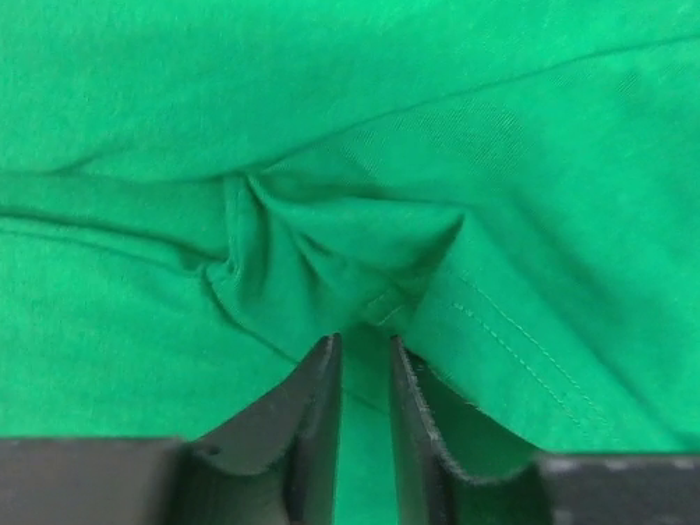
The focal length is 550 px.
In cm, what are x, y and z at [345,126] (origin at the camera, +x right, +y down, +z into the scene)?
(-0.1, -3.2, 13.2)

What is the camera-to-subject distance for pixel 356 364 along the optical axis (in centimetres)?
15.7

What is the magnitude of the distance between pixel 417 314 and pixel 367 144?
4.7 cm

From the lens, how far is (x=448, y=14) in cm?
12.4

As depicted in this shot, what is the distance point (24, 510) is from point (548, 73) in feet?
0.436

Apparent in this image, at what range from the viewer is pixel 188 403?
16.5 centimetres

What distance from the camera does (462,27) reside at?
124 millimetres

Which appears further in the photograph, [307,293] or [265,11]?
[307,293]

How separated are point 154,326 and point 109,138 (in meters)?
0.054

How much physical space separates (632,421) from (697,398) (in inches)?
0.81

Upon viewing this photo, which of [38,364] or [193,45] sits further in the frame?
[38,364]

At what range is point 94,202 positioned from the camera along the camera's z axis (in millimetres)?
149

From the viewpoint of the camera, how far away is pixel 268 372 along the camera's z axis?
16.0 cm

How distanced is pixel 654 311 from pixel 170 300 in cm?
13.5

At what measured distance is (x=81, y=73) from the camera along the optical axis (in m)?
0.136

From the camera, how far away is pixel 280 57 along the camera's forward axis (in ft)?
0.422

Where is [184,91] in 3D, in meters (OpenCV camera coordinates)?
(-0.039, -0.040, 0.132)

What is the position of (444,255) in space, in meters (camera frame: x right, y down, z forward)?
(0.025, -0.002, 0.143)

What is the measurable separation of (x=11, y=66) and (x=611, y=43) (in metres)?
0.144

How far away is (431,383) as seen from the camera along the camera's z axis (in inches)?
4.12

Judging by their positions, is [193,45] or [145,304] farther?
[145,304]
